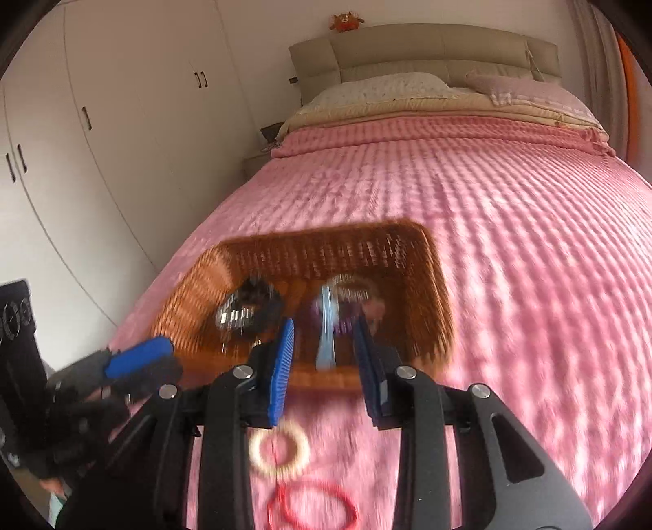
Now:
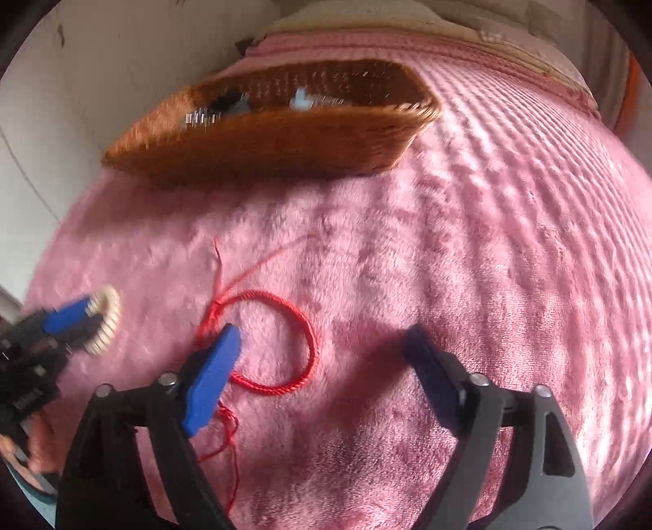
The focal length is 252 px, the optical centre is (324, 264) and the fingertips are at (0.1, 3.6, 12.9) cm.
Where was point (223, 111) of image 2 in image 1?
[255, 306]
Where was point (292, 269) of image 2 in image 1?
[327, 474]
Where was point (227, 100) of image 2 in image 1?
[257, 287]
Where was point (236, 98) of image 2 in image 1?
[266, 286]
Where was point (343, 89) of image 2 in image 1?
[369, 262]
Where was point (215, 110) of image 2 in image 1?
[248, 299]
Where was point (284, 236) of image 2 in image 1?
[320, 447]
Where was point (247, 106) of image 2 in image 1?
[279, 302]
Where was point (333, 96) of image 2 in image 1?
[359, 274]
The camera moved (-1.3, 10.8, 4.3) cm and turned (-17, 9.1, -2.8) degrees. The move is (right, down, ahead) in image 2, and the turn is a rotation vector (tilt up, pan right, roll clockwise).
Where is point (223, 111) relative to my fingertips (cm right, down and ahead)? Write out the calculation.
Match in image 1: (255, 306)
Lens distortion: too large to triangulate
Depth by eye ≈ 19.0 cm
Right of the camera ≈ -9.5 cm
Down from the camera ≈ -14.3 cm
From the fingertips = (right, down, depth) - fingertips = (-9.5, -14.3, 19.0) - (0.1, 3.6, 12.9) = (-9.6, -17.9, 6.1) cm
Would the fingertips close on that exact spot? no
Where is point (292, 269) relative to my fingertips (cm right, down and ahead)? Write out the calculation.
Match in image 1: (327, 474)
Lens distortion: too large to triangulate
Depth by eye ≈ 13.8 cm
Right of the camera = (x - centre x) * depth / focal length = (292 - 324) * 13.8 / 252 = -1.8 cm
Down from the camera = (y - centre y) * depth / focal length = (269 - 264) * 13.8 / 252 = 0.3 cm
From the fingertips = (right, down, depth) - fingertips = (-1.8, 0.3, 13.8) - (0.1, 3.6, 12.9) = (-1.9, -3.3, 0.9) cm
Would the fingertips close on that exact spot? no
